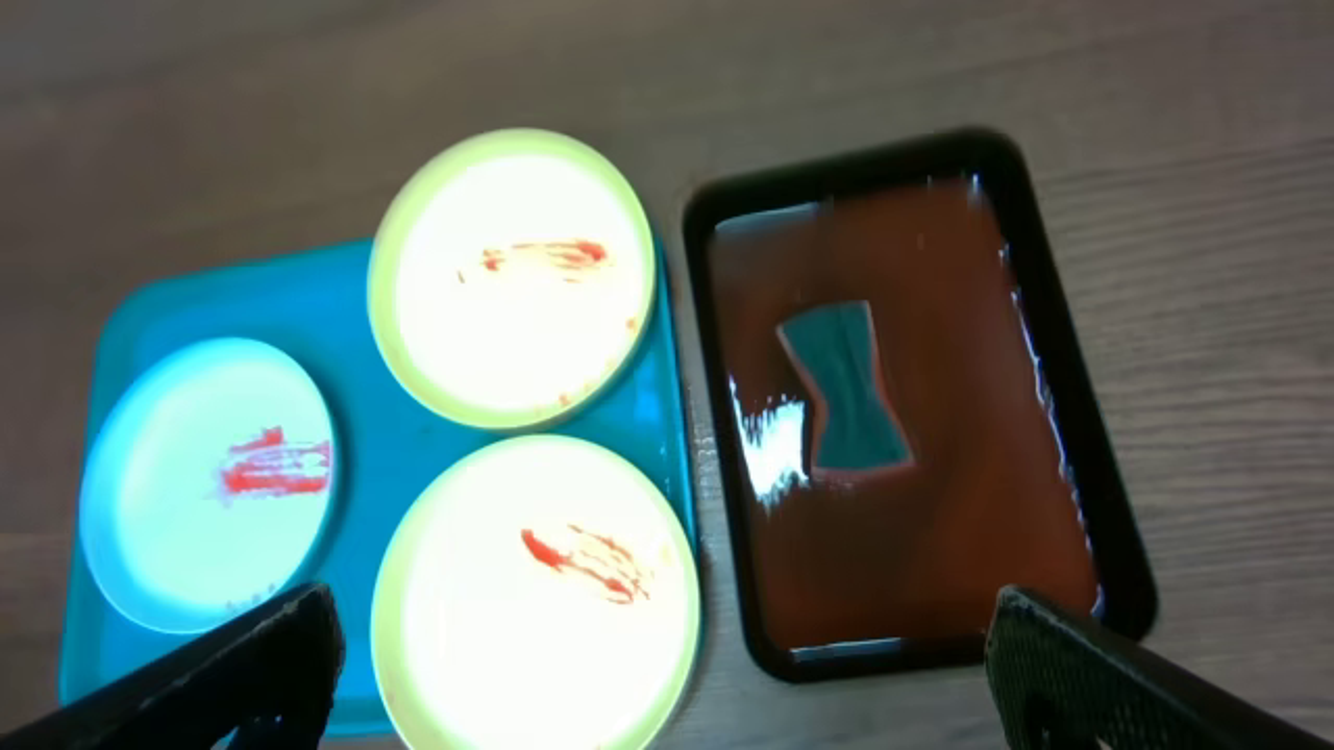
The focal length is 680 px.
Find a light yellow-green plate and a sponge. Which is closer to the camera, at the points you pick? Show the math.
Light yellow-green plate: at (511, 259), depth ≈ 43.1 cm
Sponge: at (859, 444), depth ≈ 36.7 cm
Compare the depths: 36.7 < 43.1
Closer: sponge
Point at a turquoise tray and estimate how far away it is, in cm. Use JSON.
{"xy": [288, 301], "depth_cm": 47.3}
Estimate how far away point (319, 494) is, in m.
0.429
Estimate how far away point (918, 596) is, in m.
0.349
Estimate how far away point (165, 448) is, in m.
0.461
